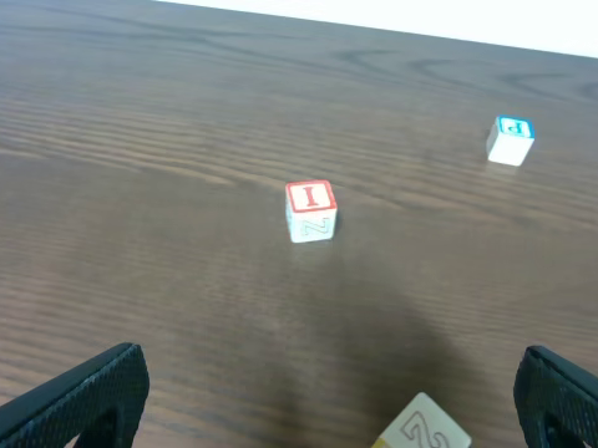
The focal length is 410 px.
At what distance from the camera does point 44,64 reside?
440 mm

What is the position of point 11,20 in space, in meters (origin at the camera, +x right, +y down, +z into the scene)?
(-0.343, -0.244, 0.506)

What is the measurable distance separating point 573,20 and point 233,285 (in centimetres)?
56.3

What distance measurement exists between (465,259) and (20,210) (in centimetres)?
31.7

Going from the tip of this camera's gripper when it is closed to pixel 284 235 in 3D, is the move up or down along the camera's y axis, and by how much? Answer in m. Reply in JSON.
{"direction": "up", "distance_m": 0.025}

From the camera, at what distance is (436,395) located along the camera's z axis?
21.6cm

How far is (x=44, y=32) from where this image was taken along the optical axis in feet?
1.607

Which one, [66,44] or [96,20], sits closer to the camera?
[66,44]

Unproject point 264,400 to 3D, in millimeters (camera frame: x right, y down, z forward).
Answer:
(-18, 92, 213)

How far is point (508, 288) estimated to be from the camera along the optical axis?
26.3 centimetres

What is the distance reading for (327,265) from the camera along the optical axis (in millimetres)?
273

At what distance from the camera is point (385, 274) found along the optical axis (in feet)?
0.882

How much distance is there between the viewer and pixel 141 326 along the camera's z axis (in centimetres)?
24.0

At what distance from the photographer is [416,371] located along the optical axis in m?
0.224

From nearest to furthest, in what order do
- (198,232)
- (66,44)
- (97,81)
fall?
(198,232) < (97,81) < (66,44)

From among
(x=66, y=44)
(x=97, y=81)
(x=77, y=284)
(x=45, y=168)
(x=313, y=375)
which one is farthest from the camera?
(x=66, y=44)

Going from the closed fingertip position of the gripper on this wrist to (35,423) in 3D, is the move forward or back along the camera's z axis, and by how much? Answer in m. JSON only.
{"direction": "back", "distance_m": 0.030}

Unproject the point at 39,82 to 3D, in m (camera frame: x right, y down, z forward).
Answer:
(-0.255, -0.139, 0.415)

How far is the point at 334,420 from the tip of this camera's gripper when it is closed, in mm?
131

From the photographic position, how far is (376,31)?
0.536 meters

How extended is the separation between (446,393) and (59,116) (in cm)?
38.7

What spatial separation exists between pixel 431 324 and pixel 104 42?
471 mm

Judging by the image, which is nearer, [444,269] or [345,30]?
[444,269]

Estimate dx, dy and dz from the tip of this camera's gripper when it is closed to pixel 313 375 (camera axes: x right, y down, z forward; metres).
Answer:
(0.002, 0.050, 0.128)

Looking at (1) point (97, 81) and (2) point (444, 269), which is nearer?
(2) point (444, 269)

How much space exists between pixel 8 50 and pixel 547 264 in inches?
22.35

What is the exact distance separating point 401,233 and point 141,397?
0.227 metres
